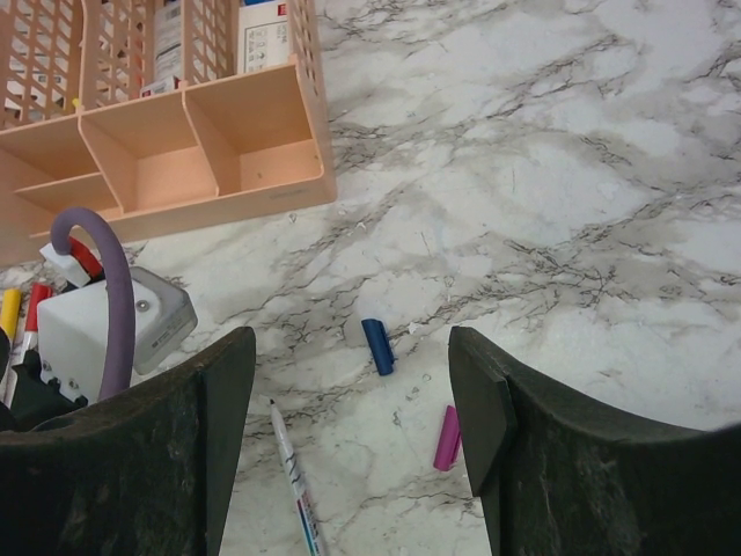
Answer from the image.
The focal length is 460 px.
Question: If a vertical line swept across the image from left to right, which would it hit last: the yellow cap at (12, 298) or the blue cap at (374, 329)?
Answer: The blue cap

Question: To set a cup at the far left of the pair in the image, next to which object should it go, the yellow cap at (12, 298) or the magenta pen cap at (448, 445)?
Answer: The yellow cap

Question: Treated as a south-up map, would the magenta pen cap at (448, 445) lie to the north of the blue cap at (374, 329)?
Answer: Yes

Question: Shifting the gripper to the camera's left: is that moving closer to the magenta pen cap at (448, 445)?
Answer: No

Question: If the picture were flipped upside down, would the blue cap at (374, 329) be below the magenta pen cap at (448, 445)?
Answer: Yes

